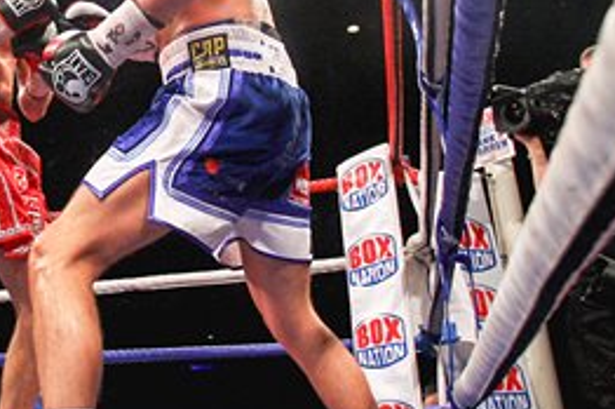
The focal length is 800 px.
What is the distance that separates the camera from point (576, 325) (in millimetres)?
2881

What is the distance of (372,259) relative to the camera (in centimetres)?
258

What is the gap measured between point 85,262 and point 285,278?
0.43 m

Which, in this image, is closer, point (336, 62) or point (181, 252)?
point (336, 62)

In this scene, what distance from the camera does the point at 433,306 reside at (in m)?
2.40

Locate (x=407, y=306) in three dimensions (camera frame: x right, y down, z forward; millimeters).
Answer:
(299, 311, 2540)

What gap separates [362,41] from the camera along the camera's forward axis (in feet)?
29.2

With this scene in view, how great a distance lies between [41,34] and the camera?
210 centimetres

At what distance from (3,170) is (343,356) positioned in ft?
3.42

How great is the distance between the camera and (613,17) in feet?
1.27

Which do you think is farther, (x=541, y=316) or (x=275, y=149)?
(x=275, y=149)

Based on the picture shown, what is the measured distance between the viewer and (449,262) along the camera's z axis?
79.5 inches

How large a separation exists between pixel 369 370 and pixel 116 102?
24.0 ft

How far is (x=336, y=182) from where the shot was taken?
2.79 metres

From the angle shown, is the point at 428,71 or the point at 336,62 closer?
the point at 428,71

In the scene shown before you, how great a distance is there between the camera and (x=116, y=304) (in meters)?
11.0

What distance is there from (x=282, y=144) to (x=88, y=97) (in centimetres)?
38

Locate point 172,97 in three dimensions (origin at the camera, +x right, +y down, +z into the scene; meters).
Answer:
(-0.25, -0.20, 1.47)

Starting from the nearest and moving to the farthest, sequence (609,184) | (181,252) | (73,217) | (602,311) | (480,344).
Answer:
(609,184)
(480,344)
(73,217)
(602,311)
(181,252)

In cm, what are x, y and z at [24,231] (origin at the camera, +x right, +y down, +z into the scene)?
(-77, 7, 211)

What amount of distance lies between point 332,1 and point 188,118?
702 cm

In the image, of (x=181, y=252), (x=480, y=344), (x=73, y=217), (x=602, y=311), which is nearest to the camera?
(x=480, y=344)

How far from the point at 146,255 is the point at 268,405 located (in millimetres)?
2674
